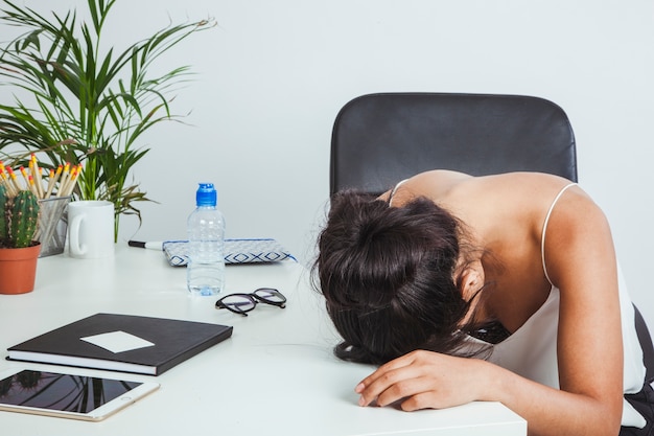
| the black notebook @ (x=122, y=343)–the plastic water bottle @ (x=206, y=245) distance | 47 cm. |
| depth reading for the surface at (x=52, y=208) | 200 cm. |
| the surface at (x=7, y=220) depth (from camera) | 174 cm. |
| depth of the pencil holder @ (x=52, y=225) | 202 cm. |
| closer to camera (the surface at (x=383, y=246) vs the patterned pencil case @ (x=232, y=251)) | The surface at (x=383, y=246). |
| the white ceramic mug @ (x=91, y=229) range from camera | 202 cm. |
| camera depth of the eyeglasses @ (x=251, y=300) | 174 cm. |
